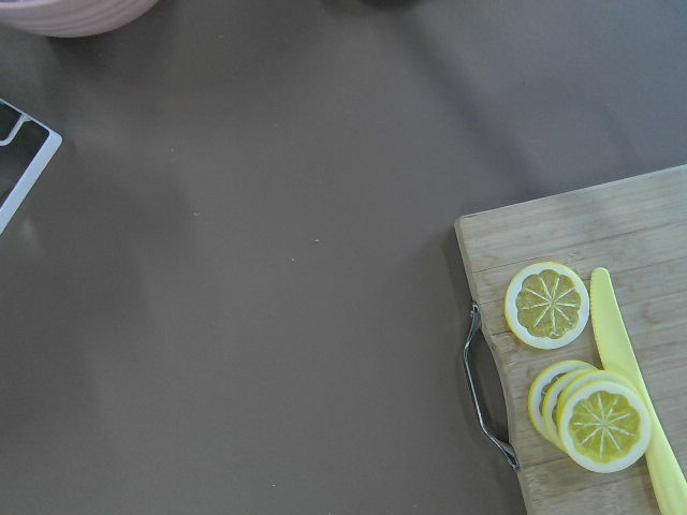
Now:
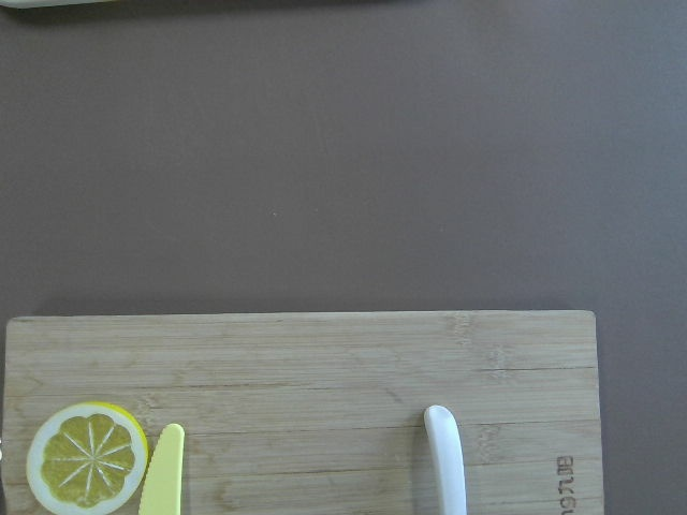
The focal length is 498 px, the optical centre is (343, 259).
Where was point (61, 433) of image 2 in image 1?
[524, 289]
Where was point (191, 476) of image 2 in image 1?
[621, 304]
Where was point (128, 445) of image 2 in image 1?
[573, 288]
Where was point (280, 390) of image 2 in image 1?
[667, 228]
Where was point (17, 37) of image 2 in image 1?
[384, 18]
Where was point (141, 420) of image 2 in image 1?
[573, 270]
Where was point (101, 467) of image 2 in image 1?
[559, 307]
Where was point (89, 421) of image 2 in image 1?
[541, 276]
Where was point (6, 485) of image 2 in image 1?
[493, 335]
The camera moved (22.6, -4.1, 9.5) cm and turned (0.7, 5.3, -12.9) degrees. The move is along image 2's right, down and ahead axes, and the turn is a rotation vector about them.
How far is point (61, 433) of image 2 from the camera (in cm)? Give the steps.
Same point in image 1: (524, 289)
Lens distortion: small
Corrected for the turn = (524, 289) rotated by (-0.7, -5.3, 12.9) degrees = (462, 328)
Parallax in x = 462 - 61 = 401 px
Pixels from centre = 462 - 343 = 119 px
Depth = (focal length · move right - pixels from centre · move ahead) / parallax = (498 · 22.6 - 119 · 9.5) / 401 = (11254.8 - 1130.5) / 401 = 10124.3 / 401 = 25.2 cm
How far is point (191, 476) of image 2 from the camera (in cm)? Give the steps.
Same point in image 1: (621, 304)
Lens distortion: small
Corrected for the turn = (621, 304) rotated by (-0.7, -5.3, 12.9) degrees = (548, 361)
Parallax in x = 548 - 191 = 357 px
Pixels from centre = 548 - 343 = 205 px
Depth = (focal length · move right - pixels from centre · move ahead) / parallax = (498 · 22.6 - 205 · 9.5) / 357 = (11254.8 - 1947.5) / 357 = 9307.3 / 357 = 26.1 cm
